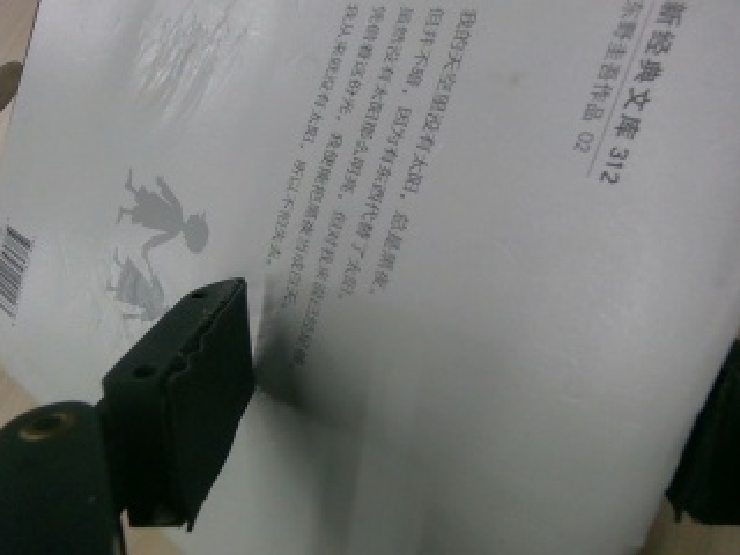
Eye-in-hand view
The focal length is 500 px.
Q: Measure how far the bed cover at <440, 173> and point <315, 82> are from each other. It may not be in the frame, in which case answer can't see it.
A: can't see it
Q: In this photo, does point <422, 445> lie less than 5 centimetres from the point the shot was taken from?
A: no
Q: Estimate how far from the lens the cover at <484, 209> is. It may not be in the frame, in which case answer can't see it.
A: 7.4 centimetres
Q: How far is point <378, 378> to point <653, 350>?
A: 3.9 centimetres
